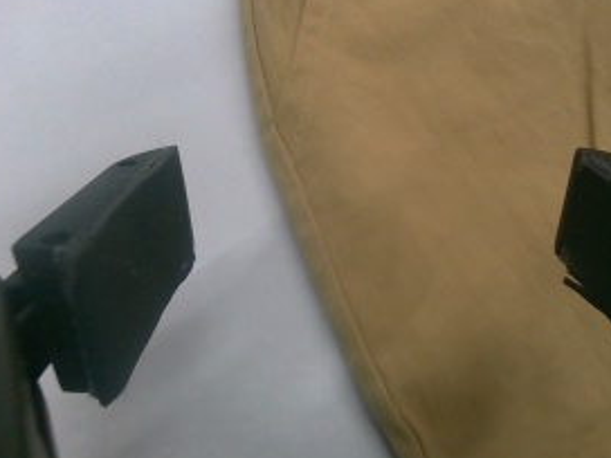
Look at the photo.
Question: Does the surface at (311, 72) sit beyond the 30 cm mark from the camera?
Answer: No

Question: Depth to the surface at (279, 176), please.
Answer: 13.9 cm

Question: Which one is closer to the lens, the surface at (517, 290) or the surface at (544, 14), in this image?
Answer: The surface at (517, 290)

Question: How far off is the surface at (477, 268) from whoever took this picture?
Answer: 13.1 cm

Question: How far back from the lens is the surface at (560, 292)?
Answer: 12.9 cm

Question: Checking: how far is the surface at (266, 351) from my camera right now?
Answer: 12.2 cm

